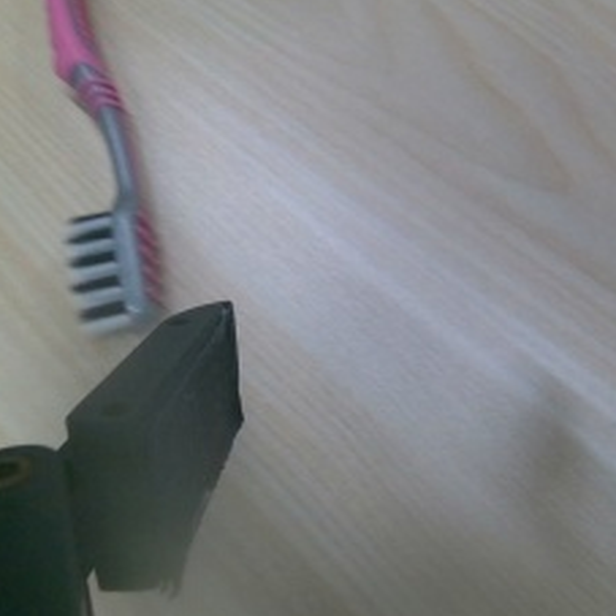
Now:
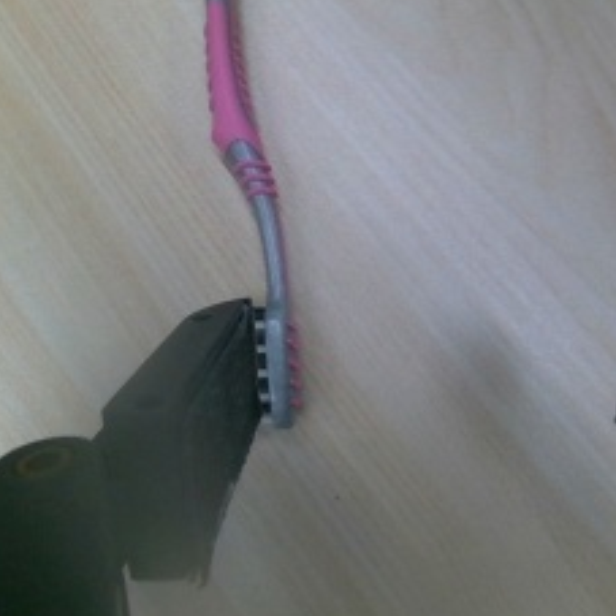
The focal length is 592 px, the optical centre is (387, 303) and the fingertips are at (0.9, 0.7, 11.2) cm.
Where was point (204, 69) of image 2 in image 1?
[44, 13]
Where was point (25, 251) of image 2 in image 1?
out of view
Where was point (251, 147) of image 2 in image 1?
[91, 69]
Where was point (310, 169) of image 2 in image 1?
[157, 90]
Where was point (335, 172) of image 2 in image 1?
[182, 87]
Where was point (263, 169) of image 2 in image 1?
[107, 87]
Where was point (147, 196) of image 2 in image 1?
[0, 143]
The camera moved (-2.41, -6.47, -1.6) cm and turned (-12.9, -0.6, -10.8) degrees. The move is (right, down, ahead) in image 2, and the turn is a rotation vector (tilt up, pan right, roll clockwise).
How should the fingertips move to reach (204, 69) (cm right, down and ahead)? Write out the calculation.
Same point in image 1: (44, 13)
Lens distortion: small
Corrected for the turn = (44, 13) rotated by (12.9, 0.6, 10.8) degrees = (79, -247)
Disparity in y = -247 − 69 = -316 px
Pixels from centre = -247 − 303 = -550 px
Depth = (focal length × move down − pixels from centre × move ahead) / disparity = (592 × (-6.47) − (-550) × (-1.6)) / (-316) = (-3830.24 − 880) / (-316) = -4710.24 / (-316) = 14.9 cm
Right of the camera = (x − centre x) × depth / focal length = (204 − 387) × 14.9 / 592 = -4.6 cm
Down from the camera = (y − centre y) × depth / focal length = (69 − 303) × 14.9 / 592 = -5.9 cm
From the fingertips = (right, down, depth) − fingertips = (-4.6, -5.9, 14.9) − (0.9, 0.7, 11.2) = (-5.5, -6.6, 3.7) cm
Between the fingers? no
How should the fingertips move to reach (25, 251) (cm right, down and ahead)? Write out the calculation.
Same point in image 1: out of view, so can't triangulate
Depth by eye ≈ 15.2 cm
Right of the camera = (x − centre x) × depth / focal length = (25 − 387) × 15.2 / 592 = -9.3 cm
Down from the camera = (y − centre y) × depth / focal length = (251 − 303) × 15.2 / 592 = -1.3 cm
From the fingertips = (right, down, depth) − fingertips = (-9.3, -1.3, 15.2) − (0.9, 0.7, 11.2) = (-10.2, -2.0, 4.0) cm
Between the fingers? no
